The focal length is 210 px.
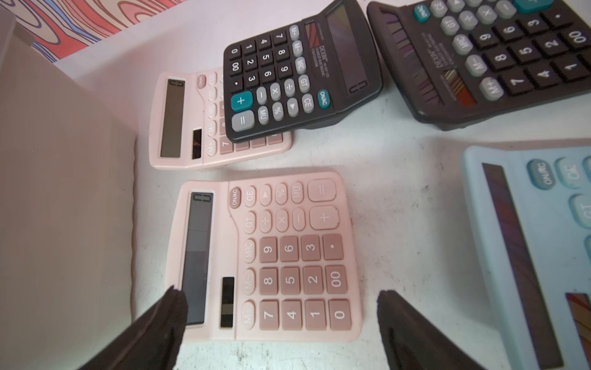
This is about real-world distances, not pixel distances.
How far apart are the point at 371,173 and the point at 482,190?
0.074 metres

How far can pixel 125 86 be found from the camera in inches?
13.42

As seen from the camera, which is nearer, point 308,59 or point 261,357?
point 261,357

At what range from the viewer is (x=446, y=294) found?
0.145 meters

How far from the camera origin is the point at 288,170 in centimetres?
20.8

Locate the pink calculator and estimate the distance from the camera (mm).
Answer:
[281, 256], 172 mm

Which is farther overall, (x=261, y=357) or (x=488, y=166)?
(x=261, y=357)

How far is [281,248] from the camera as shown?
0.174 meters

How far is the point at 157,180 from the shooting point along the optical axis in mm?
257

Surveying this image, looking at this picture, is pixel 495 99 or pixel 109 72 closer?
pixel 495 99

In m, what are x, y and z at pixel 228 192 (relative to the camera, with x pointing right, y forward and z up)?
(-0.055, 0.197, -0.007)

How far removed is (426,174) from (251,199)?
0.150m

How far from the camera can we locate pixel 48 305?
154 mm

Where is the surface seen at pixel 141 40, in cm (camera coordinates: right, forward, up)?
(-25.7, 36.9, 24.0)

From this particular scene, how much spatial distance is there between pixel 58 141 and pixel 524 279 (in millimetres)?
355

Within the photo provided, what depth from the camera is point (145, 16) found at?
0.418 m

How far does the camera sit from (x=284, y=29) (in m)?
0.230

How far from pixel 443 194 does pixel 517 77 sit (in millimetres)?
91
